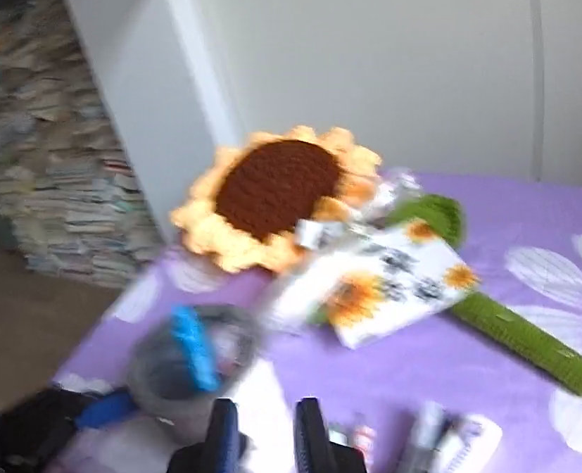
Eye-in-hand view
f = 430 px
The surface at <333, 183> or the surface at <23, 345>, farther from camera?
the surface at <23, 345>
Estimate the distance from the camera to the surface at <435, 211>. No need to be exact. Spell it out.
thirty-eight centimetres
Hey, which is nearer the camera, the surface at <117, 369> or the surface at <379, 44>?
the surface at <117, 369>
If you stretched a string from the surface at <23, 345> straight to the surface at <113, 162>, how long would it be? No need to be exact. Spell it out.
seventy-one centimetres
Which one is closer to the lens, the surface at <10, 181> or the surface at <113, 162>, in this image?
the surface at <113, 162>
how far the surface at <435, 211> from the surface at <10, 181>
No need to be exact. Spell it out.
one hundred forty-one centimetres
